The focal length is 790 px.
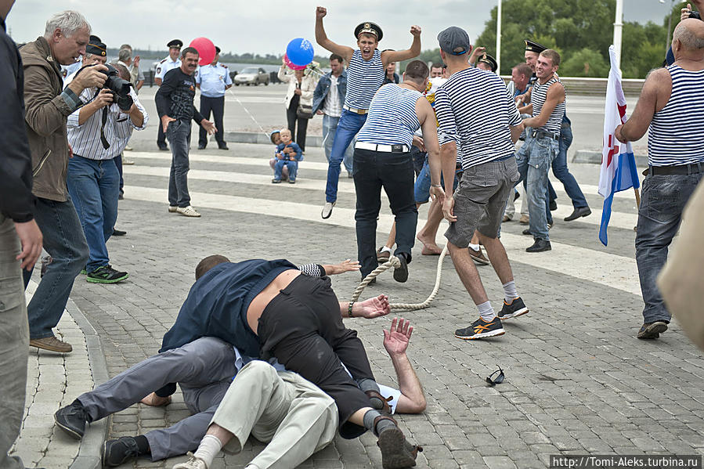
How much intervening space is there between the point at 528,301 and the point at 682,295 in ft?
17.8

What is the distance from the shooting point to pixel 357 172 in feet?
22.9

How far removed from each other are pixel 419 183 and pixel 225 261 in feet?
15.1

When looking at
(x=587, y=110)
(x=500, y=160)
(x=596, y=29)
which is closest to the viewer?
(x=500, y=160)

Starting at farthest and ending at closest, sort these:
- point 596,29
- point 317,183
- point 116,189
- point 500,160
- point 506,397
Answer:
point 596,29, point 317,183, point 116,189, point 500,160, point 506,397

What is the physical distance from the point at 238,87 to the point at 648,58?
98.6 ft

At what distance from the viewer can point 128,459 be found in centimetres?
362

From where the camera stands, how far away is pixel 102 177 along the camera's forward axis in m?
7.04

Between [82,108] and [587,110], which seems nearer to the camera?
[82,108]

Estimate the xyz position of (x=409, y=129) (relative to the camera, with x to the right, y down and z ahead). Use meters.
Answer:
(0.50, -0.91, 6.85)

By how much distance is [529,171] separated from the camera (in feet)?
28.6

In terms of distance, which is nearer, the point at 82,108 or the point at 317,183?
the point at 82,108

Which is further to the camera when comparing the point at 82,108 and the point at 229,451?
the point at 82,108

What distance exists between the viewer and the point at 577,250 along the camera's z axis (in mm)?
8648

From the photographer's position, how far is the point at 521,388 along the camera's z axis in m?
4.67

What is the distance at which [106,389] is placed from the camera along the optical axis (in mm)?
3746

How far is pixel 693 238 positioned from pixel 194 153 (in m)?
15.8

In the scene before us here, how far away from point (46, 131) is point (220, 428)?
7.22ft

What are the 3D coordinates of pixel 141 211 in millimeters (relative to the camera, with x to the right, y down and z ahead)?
(-2862, -319, 10758)

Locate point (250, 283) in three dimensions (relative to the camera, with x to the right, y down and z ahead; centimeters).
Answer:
(-50, 24, 391)

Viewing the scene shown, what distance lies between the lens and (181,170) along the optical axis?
33.5 feet

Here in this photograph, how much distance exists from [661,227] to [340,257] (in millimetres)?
3471

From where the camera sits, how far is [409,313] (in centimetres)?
636
